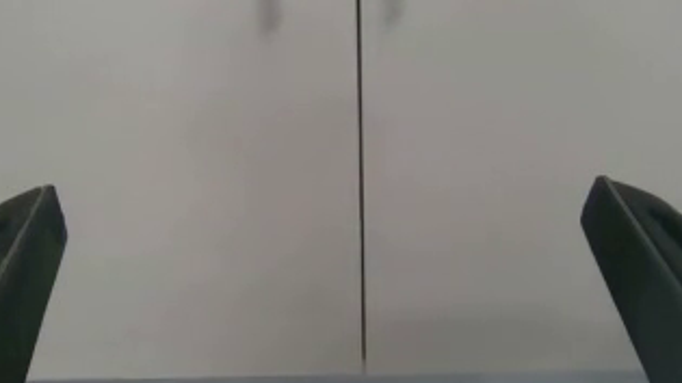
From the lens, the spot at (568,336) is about 70.7 centimetres away.
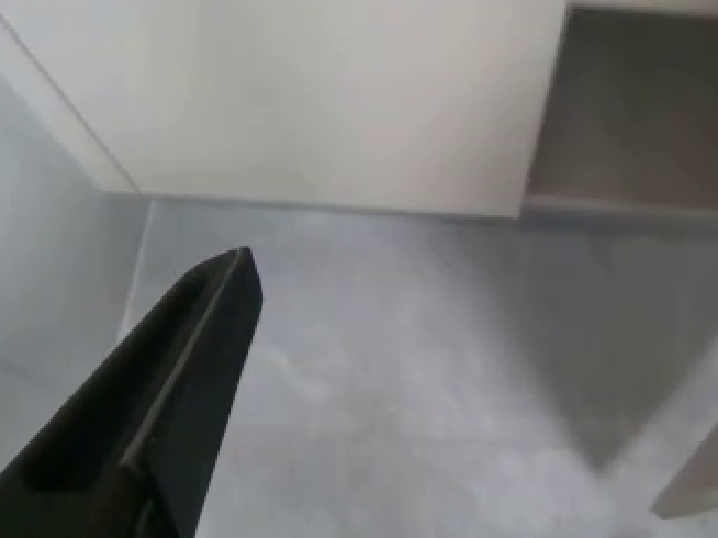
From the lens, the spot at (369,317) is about 83.7 centimetres away.
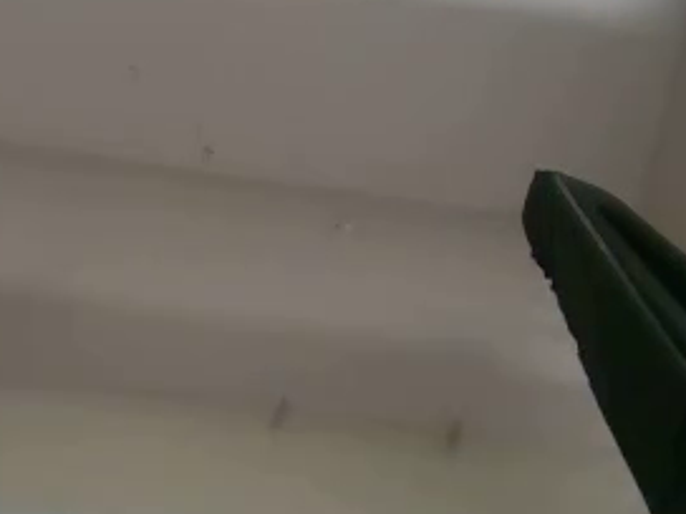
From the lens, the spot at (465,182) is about 28.9 centimetres away.
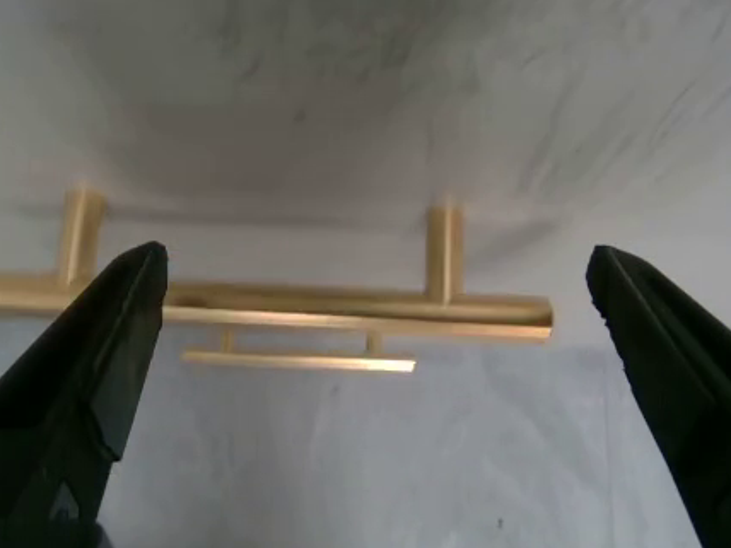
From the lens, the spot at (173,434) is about 52.8 centimetres away.
